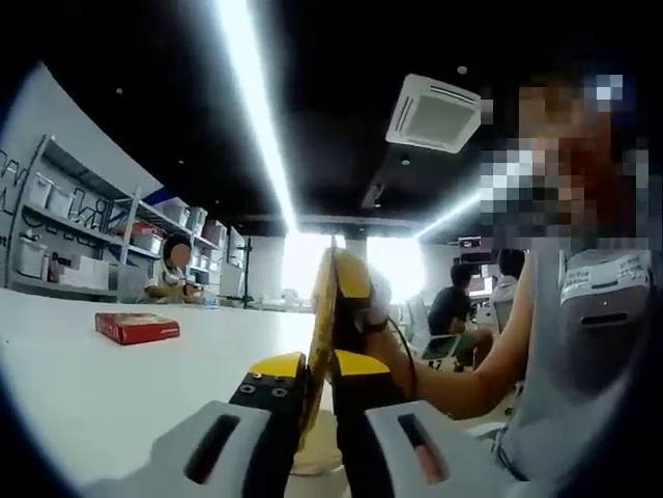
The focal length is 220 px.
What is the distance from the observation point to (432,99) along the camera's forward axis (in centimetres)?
138.6

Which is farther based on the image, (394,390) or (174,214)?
(174,214)

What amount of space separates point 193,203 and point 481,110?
479.4cm

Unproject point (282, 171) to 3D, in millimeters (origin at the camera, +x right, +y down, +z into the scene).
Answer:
(-673, -1247, 3201)

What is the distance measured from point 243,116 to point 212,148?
0.841 m

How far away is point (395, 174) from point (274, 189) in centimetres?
209.9

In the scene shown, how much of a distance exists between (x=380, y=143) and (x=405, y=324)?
297.9 centimetres

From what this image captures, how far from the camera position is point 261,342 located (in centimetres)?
66.7

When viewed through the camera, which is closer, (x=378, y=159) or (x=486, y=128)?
(x=486, y=128)

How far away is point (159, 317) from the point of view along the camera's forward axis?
1.721 ft

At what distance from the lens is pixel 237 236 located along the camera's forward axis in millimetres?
2222

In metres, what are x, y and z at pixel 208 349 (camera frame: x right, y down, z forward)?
(-0.314, 0.259, 0.488)

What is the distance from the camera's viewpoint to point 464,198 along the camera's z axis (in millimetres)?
3314

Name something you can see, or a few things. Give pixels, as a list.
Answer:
- red box (137, 328)
- white counter (104, 384)
- yellow coffee pouch (329, 311)
- cup (316, 457)

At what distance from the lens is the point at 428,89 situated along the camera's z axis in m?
1.303

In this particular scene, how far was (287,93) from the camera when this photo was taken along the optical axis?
179.6cm

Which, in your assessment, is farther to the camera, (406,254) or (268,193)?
(406,254)

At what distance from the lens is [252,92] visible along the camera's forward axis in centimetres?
155.8
